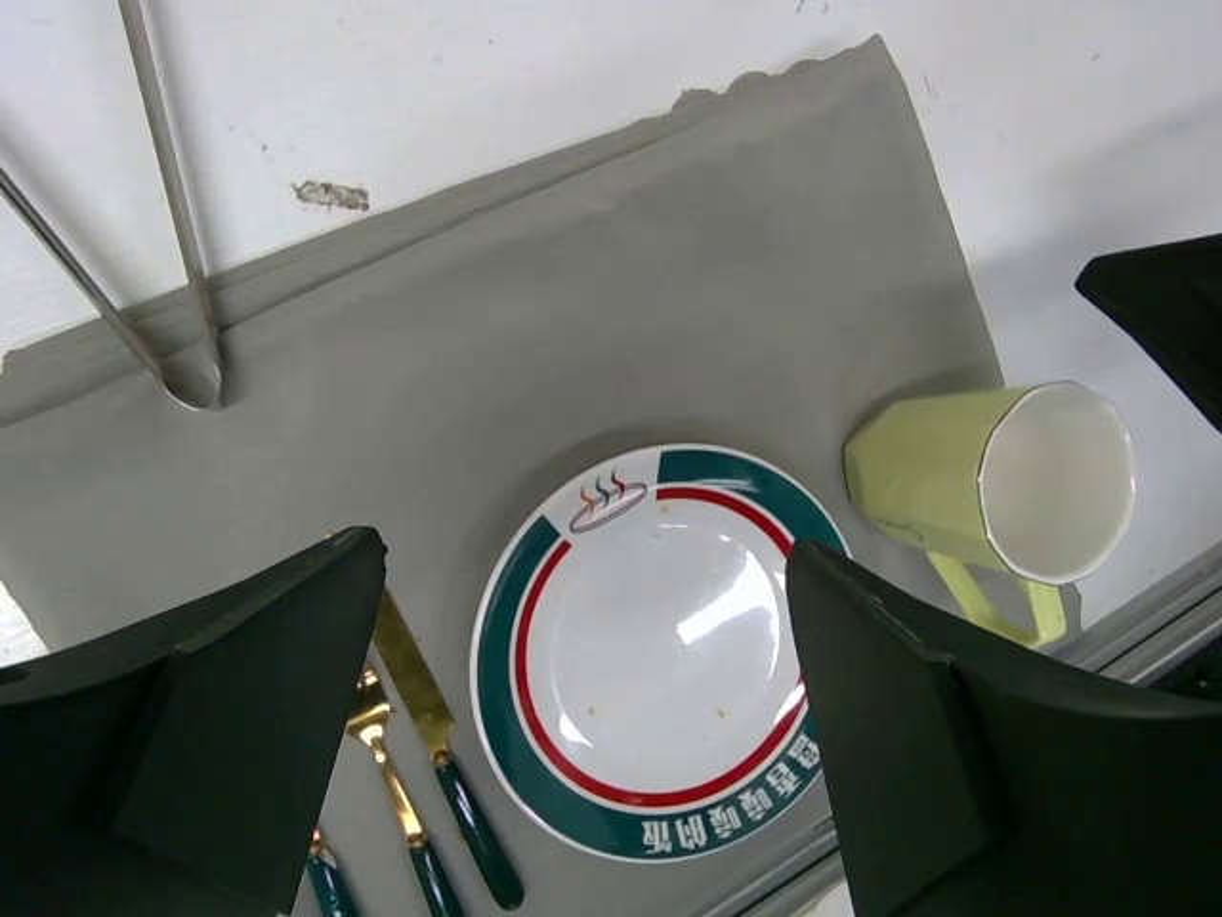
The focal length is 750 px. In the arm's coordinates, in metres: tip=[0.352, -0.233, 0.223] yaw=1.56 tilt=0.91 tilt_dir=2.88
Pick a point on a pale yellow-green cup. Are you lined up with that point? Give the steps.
Pale yellow-green cup: at (1007, 478)
Spot straight below the gripper: (468, 499)
Gap right in the image ≈ 0.237 m
Gap up in the image ≈ 0.010 m
Image right, in the arm's axes = (cos(yaw), sin(yaw)) = (cos(1.56), sin(1.56)) = (0.011, 1.000)
Image up, in the arm's axes = (-sin(yaw), cos(yaw)) = (-1.000, 0.011)
Move = gap right × image right + gap up × image up = 0.237 × (0.011, 1.000) + 0.010 × (-1.000, 0.011) = (-0.007, 0.237) m
New position = tip + move = (0.352, -0.233) + (-0.007, 0.237) = (0.345, 0.004) m
Distance to move = √((-0.007)² + 0.237²) = 0.237 m
Lined up (within 0.02 m)? 0.237 ≥ 0.02, so no
